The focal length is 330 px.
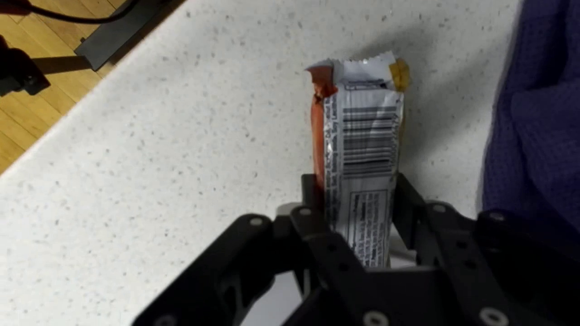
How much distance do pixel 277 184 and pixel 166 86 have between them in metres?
0.088

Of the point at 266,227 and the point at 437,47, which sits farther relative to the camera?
the point at 437,47

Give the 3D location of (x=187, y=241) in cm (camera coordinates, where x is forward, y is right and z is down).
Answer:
(22.1, -7.0, 5.5)

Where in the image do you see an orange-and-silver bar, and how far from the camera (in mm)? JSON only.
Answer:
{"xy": [367, 149], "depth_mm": 146}

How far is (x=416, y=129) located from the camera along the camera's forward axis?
0.209 m

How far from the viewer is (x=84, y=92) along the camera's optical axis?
1009mm

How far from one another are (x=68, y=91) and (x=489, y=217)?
3.865ft

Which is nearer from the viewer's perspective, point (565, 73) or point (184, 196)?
point (565, 73)

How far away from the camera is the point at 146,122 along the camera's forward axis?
0.190 metres

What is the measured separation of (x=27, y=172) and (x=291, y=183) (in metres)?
0.155

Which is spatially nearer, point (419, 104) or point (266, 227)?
point (266, 227)

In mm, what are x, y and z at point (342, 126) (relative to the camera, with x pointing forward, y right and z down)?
(142, 21, -14)

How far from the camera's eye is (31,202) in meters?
0.200

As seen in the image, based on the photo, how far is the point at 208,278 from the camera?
0.092 m

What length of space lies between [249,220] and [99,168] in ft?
0.411

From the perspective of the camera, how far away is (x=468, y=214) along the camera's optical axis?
0.236 meters

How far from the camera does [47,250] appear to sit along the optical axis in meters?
0.213

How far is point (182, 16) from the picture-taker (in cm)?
17.2
